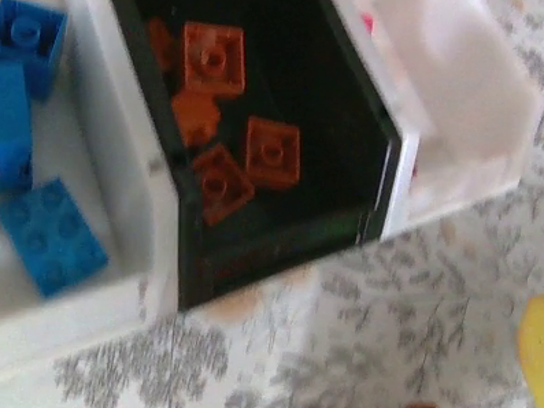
Advance the TCP 60 mm along its approach direction: would it remain short of the small blue plastic lego brick located at <43, 222>? (yes/no)
Yes.

How should I move, left or right, to get my gripper in line with the small blue plastic lego brick located at <43, 222>?
left

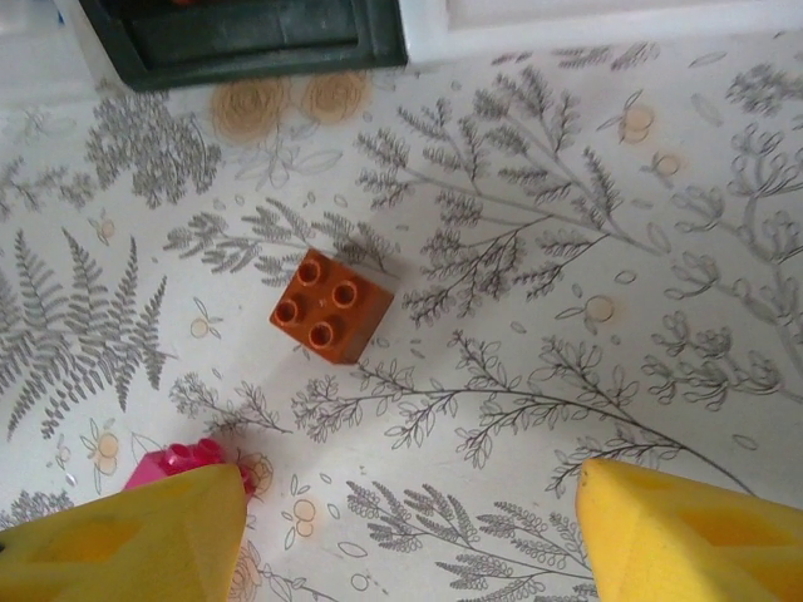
Advance the TCP 200 mm along its approach direction: would it remain short of the orange-brown brick? (yes/no)
No.

How should I move, left or right, to get my gripper in line with the black tray located at <163, 44>?
left

